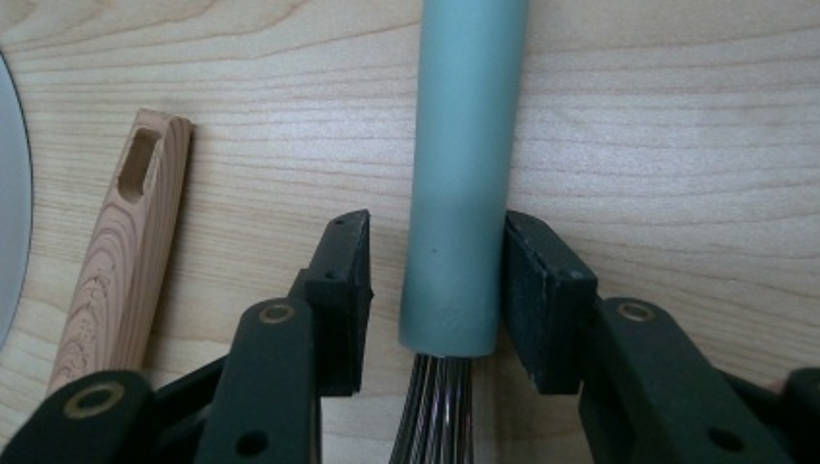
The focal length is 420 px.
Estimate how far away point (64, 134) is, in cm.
15.3
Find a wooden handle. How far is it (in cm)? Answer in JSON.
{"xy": [124, 252], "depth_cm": 12.2}
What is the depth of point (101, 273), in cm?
12.1
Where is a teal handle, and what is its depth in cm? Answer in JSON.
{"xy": [465, 174], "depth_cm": 8.3}
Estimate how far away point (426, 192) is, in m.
0.086
